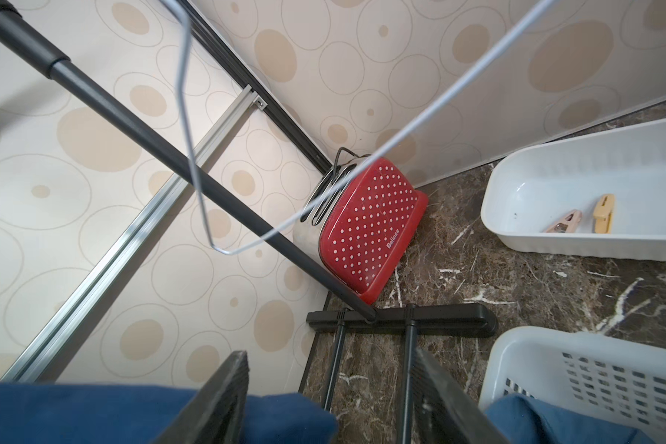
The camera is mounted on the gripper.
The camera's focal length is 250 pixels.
Say whether the red toaster is less than 23 cm from the pincer tips.
[A] Yes
[B] No
Answer:
B
